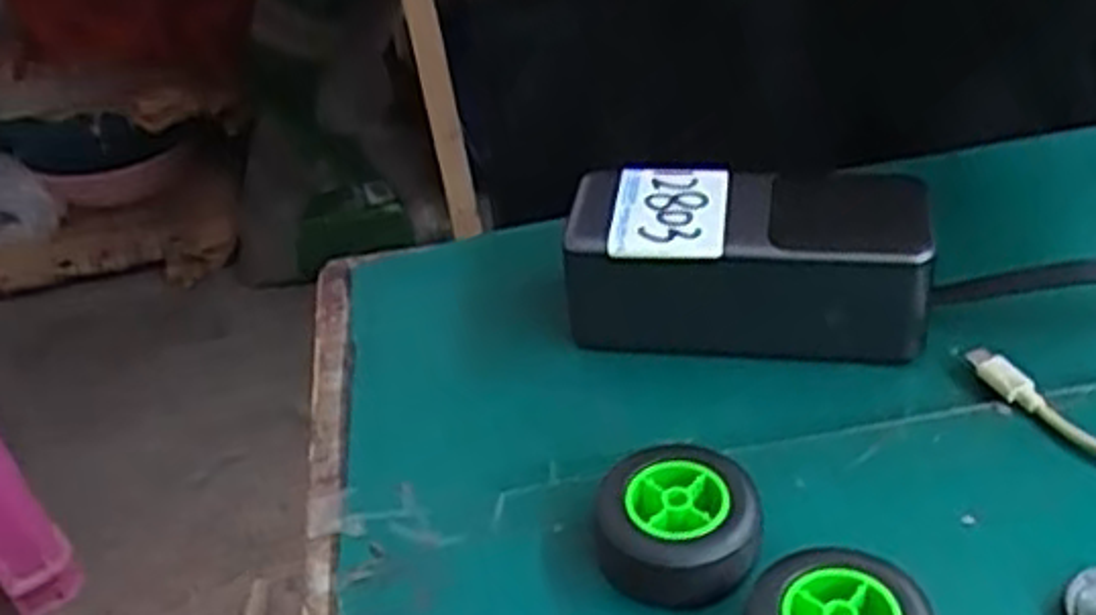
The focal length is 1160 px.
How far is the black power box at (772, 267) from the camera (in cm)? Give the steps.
Endpoints: (564, 265), (932, 267)
Physical span ≈ 13.6 cm
Span in pixels = √((932 − 564)² + (267 − 265)²) = 368 px
Depth = focal length × physical span / span in pixels = 1160 × 13.6 / 368 = 42.9 cm
